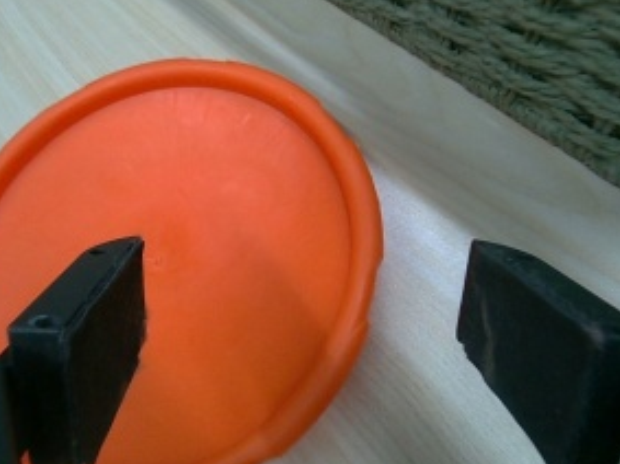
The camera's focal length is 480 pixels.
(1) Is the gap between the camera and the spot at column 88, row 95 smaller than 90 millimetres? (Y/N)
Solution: N.
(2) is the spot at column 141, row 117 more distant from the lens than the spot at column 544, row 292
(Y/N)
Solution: Y.
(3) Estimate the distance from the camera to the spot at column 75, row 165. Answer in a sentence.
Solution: The depth of the spot at column 75, row 165 is 173 millimetres.
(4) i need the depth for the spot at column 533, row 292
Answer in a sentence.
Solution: The camera depth at the spot at column 533, row 292 is 81 millimetres.
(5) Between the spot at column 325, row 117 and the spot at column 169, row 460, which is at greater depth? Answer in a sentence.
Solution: Looking at the spot at column 325, row 117 and the spot at column 169, row 460, the one further back is the spot at column 325, row 117.
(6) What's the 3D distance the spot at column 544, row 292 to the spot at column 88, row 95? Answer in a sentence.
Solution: distance from the spot at column 544, row 292 to the spot at column 88, row 95 is roughly 167 millimetres
